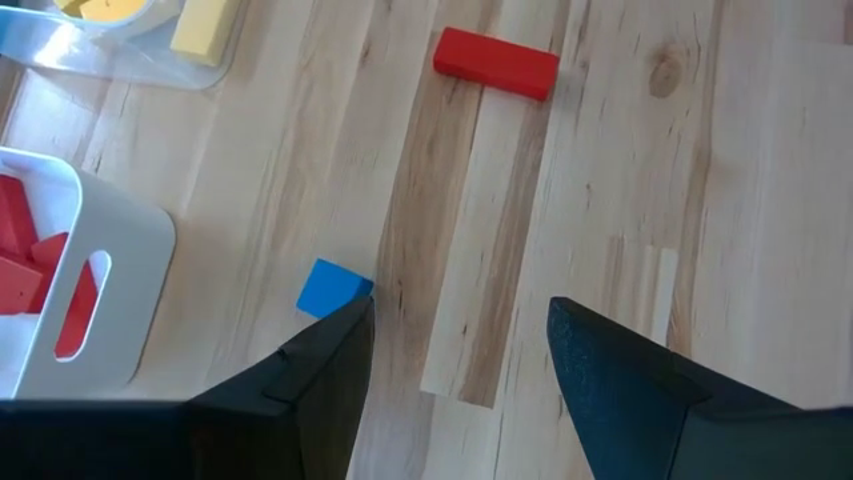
**Question:** If the robot picked up the red block near (481, 59), which way would it have to carry it in the image to reach the blue block near (336, 286), down or up?
**Answer:** Down.

**Question:** Is a finger opening of 7 cm too small for the red block near (481, 59)? Return a boolean.
**Answer:** False

**Question:** If the robot picked up the red block near (481, 59), which horizontal direction would it need to carry it to reach the blue block near (336, 286)?
**Answer:** Left.

